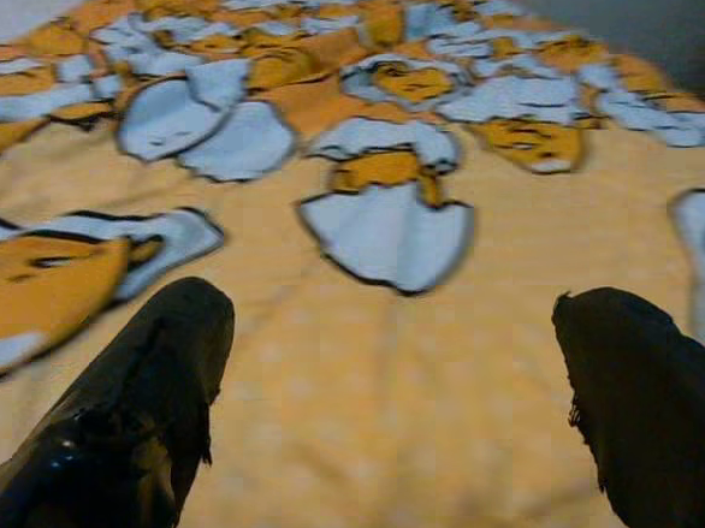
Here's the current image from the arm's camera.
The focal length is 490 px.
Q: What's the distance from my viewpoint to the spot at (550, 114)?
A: ~52.2 centimetres
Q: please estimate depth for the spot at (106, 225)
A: ~32.1 centimetres
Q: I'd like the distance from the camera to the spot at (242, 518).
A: ~20.2 centimetres
